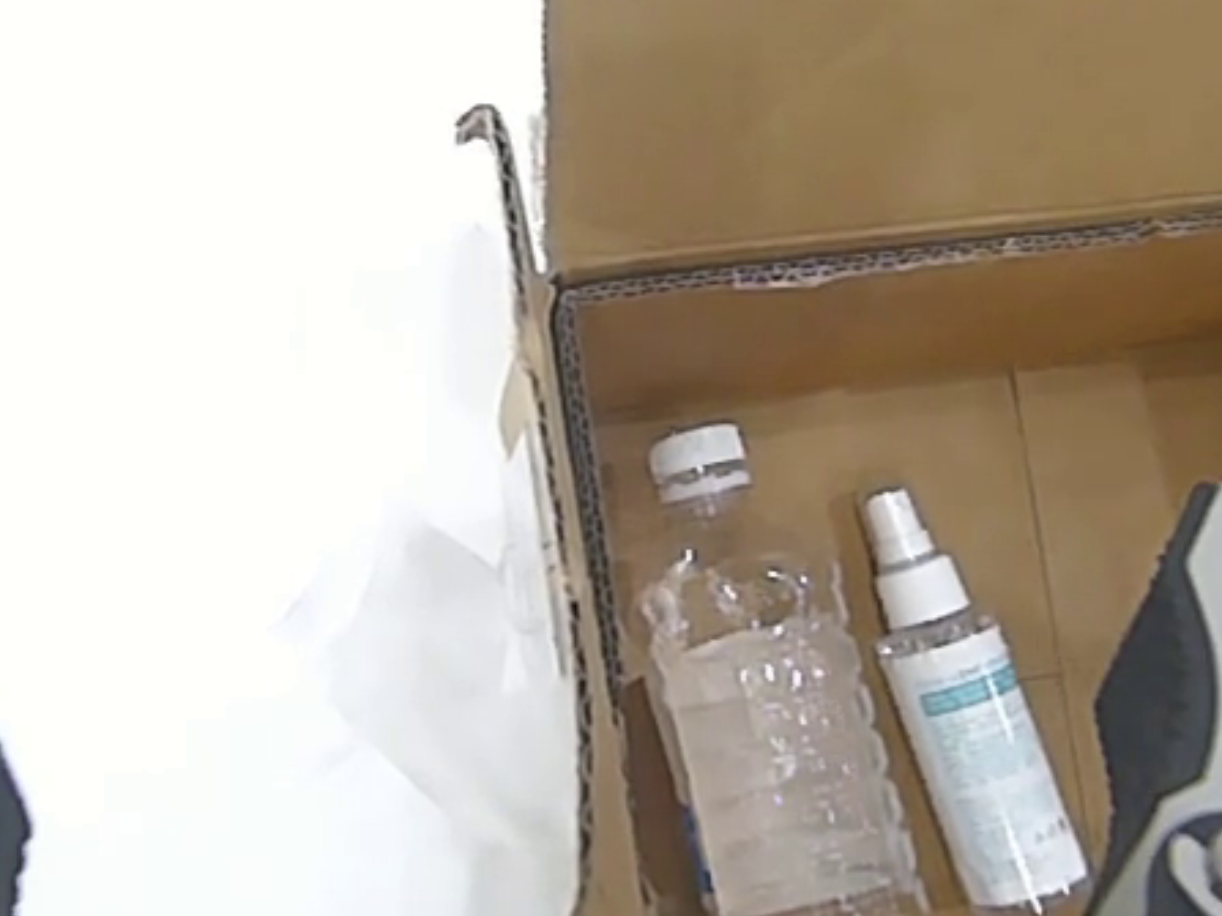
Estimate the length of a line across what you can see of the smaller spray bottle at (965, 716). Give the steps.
Actual span ≈ 13.9 cm
Edges: (886, 491), (1036, 914)
Span in pixels = √((1036 - 886)² + (914 - 491)²) = 449 px
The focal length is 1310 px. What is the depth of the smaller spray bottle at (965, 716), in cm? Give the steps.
Distance from the camera = focal length × actual span / span in pixels = 1310 × 13.9 / 449 = 40.6 cm
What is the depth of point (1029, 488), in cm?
45.8
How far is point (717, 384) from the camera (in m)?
0.407
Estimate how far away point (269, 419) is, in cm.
44.5
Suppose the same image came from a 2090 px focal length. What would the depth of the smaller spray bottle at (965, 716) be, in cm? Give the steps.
Distance from the camera = focal length × actual span / span in pixels = 2090 × 13.9 / 449 = 64.7 cm
